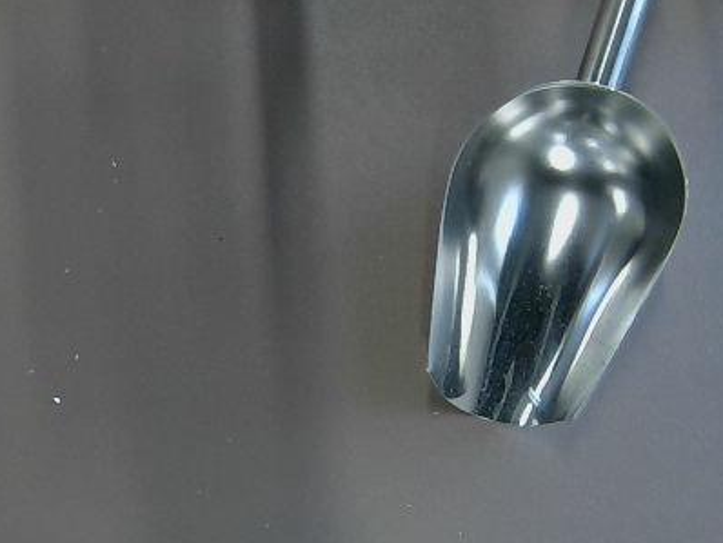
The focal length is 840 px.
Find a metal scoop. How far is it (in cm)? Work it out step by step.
Position in the image: (565, 189)
Opposite edges: (479, 125), (675, 235)
Apparent span = √((675 - 479)² + (235 - 125)²) = 225 px
Actual span ≈ 9.3 cm
Distance from the camera = focal length × actual span / apparent span = 840 × 9.3 / 225 = 34.7 cm
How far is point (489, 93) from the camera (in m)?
0.394
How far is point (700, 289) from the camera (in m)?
0.379
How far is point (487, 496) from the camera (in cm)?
38.5
